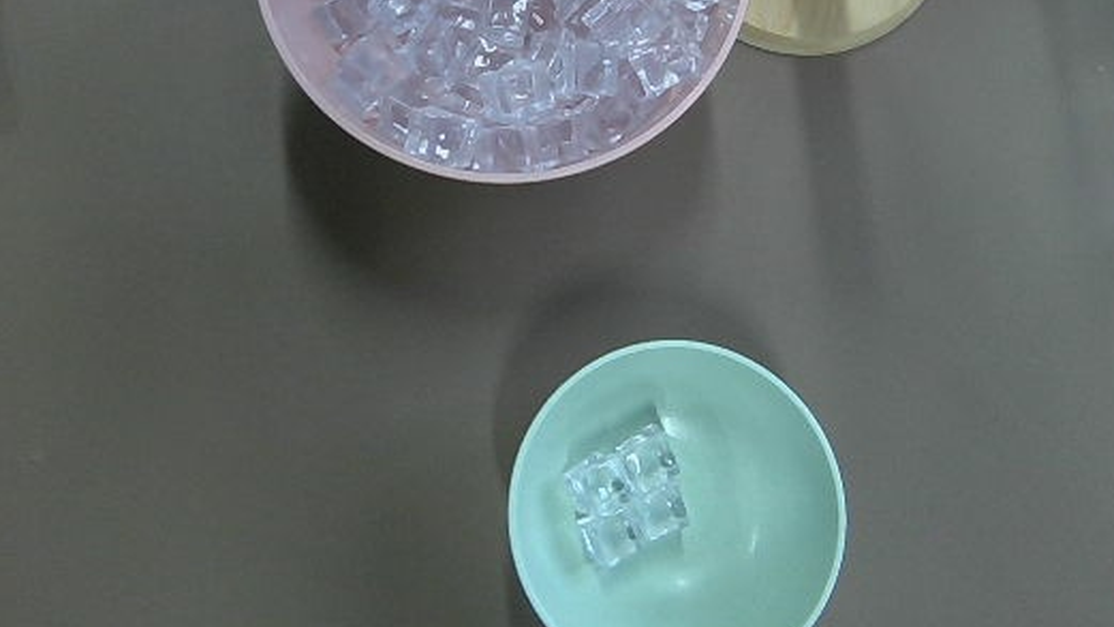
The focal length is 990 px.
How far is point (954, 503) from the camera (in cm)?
46.0
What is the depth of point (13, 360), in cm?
45.4
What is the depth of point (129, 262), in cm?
46.3
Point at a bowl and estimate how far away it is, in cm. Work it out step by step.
Location: (723, 595)
Endpoints: (509, 516), (845, 516)
Size in pixels = 845 - 509 = 336 px
Real size ~ 13.9 cm
Distance = focal length * real size / size in pixels = 990 * 13.9 / 336 = 41.0 cm
